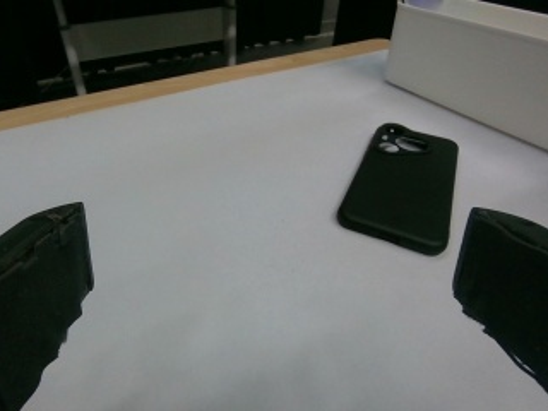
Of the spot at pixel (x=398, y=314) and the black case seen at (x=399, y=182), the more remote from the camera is the black case seen at (x=399, y=182).
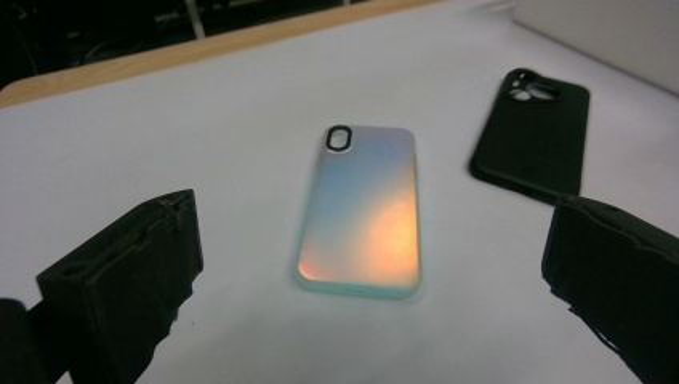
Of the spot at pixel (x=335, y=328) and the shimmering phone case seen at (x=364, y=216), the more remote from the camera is the shimmering phone case seen at (x=364, y=216).
